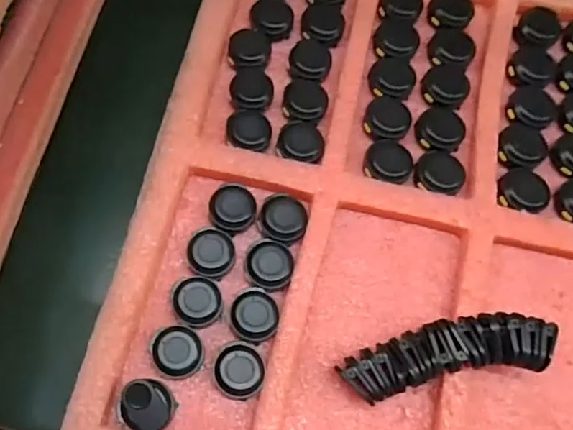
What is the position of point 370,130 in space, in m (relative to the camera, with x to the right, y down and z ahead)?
(0.053, -0.054, 0.364)

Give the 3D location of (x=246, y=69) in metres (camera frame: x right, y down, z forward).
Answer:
(-0.028, -0.098, 0.366)

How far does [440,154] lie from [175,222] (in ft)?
0.576

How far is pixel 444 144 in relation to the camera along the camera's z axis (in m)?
0.360

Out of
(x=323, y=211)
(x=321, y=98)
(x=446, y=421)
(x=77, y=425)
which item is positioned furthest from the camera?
(x=321, y=98)

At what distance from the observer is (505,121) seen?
14.90 inches

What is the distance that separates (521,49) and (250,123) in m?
0.197

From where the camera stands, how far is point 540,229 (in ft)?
1.135

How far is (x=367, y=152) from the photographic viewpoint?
356 mm

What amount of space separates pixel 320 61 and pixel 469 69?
0.102 m

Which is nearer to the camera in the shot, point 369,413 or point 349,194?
point 369,413

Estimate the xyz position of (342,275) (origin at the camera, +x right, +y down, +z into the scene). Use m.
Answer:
(0.033, 0.037, 0.331)

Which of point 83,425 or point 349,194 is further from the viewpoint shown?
point 349,194

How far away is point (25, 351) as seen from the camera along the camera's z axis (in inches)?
12.41

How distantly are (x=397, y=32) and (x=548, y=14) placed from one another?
0.348 feet

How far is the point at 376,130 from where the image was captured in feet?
1.186

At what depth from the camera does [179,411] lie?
28.7 cm

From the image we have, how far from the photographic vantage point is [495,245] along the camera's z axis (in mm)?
345

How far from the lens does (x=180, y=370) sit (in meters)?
0.284

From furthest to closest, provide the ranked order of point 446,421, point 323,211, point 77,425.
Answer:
point 323,211 > point 446,421 > point 77,425

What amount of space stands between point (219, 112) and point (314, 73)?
0.222ft

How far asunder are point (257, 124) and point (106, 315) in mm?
154

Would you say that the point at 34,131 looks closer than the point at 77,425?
No
